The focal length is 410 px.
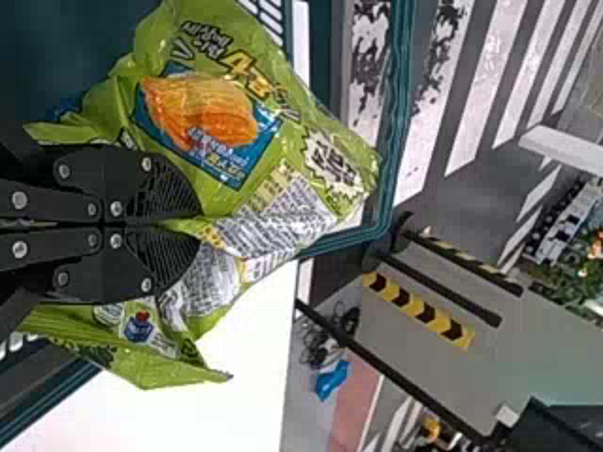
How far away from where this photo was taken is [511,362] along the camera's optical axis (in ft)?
7.414

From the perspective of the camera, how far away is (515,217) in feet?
20.093

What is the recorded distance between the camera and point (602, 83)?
5780 millimetres

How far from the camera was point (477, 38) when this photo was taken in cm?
242.8

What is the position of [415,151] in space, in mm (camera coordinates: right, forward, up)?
(714, 2512, 465)

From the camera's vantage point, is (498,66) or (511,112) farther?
(511,112)

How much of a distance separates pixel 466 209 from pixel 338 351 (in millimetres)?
2023

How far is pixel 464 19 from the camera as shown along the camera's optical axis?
2210 mm

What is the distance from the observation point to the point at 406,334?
265.8 centimetres

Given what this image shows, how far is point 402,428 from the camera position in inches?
285.87

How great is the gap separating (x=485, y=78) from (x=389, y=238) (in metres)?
1.329

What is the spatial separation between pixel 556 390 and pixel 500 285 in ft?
2.209

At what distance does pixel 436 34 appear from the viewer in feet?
6.794

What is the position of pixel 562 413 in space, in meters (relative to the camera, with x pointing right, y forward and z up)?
(0.993, 1.488, -0.714)

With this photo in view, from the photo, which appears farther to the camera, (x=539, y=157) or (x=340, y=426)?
(x=539, y=157)

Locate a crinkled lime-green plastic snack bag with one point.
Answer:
(198, 113)

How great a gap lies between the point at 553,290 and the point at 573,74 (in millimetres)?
5889
